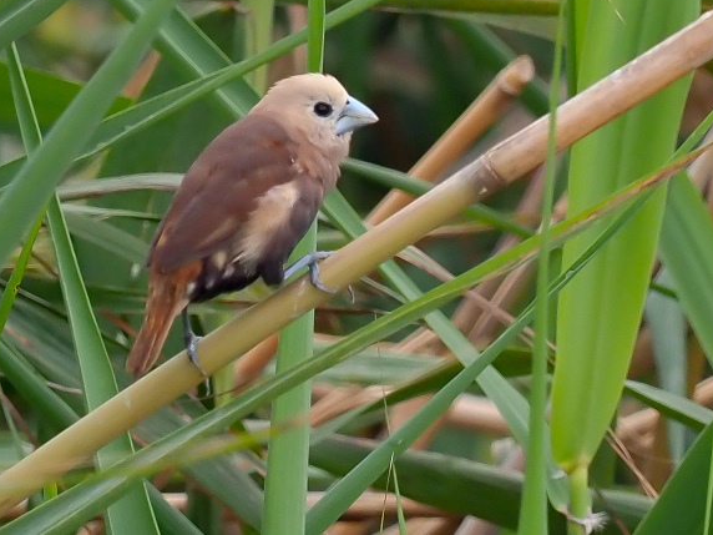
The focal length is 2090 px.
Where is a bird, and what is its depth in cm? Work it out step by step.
Position in the image: (248, 205)
Endpoints: (126, 367), (338, 80)
Apparent size = √((338 - 126)² + (367 - 80)²) = 357 px
True size ≈ 10.0 cm
Distance from the camera = focal length · true size / apparent size = 2090 · 10.0 / 357 = 58.5 cm
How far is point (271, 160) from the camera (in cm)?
59.4
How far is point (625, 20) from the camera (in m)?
0.505
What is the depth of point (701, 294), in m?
0.532
